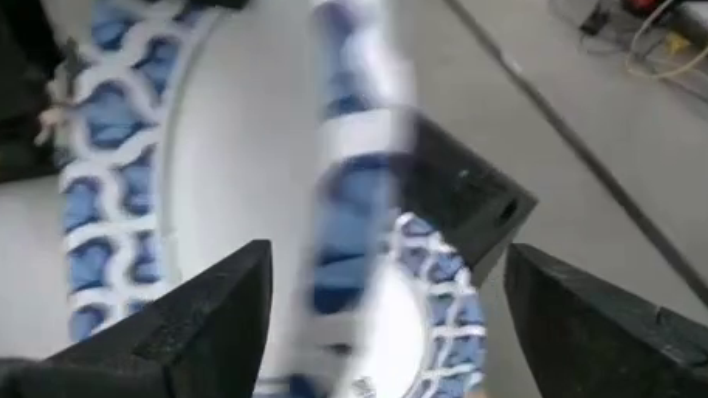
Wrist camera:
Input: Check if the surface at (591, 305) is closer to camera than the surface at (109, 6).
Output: yes
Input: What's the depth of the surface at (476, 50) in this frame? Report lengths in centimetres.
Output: 239.0 cm
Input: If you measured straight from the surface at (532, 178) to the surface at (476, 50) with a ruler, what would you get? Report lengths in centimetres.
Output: 80.7 cm
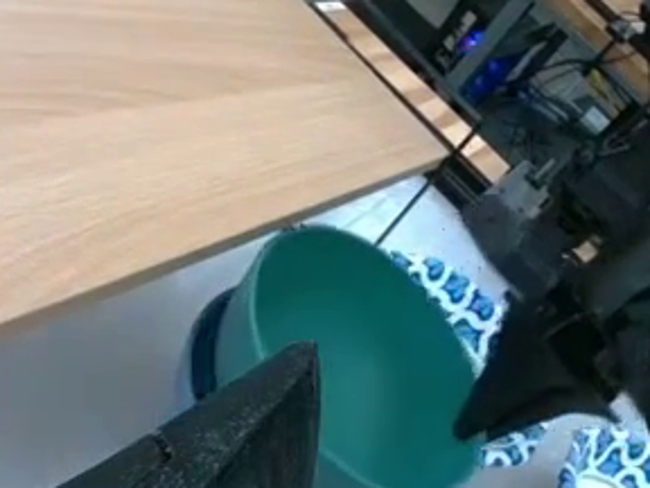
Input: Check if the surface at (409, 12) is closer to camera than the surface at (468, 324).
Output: no
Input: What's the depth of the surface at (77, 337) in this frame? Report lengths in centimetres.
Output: 43.3 cm
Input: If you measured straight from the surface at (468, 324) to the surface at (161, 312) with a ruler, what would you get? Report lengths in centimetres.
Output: 24.6 cm
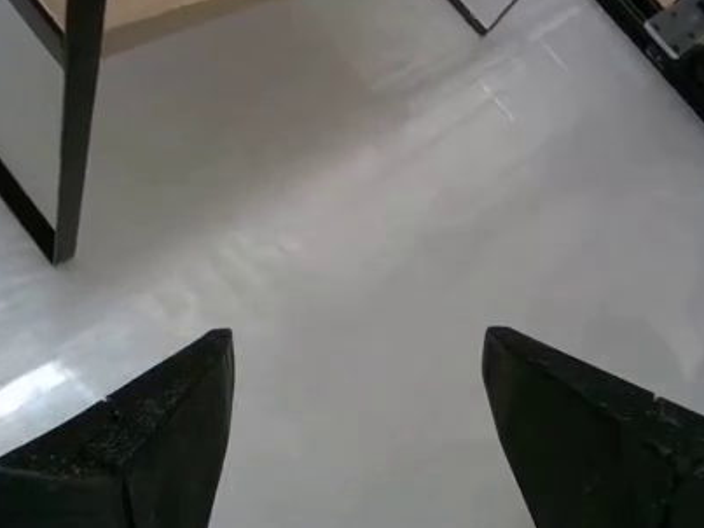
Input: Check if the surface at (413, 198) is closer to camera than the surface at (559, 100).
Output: yes
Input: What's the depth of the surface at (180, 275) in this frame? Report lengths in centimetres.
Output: 29.3 cm
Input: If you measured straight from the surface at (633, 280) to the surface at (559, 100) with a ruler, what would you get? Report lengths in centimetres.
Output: 17.8 cm
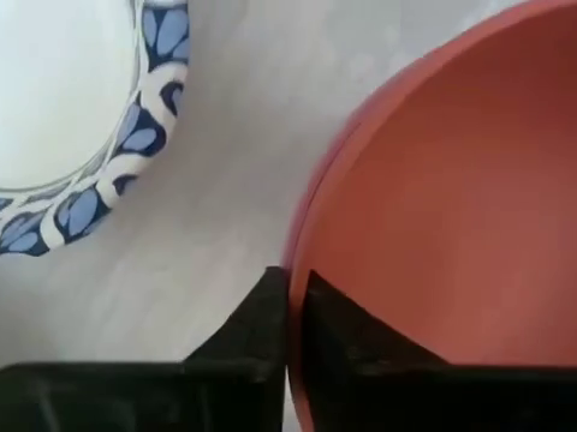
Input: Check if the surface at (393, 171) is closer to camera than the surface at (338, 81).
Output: yes
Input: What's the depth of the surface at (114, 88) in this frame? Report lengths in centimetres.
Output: 17.1 cm
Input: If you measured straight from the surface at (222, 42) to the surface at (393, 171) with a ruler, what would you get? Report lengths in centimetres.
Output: 10.4 cm
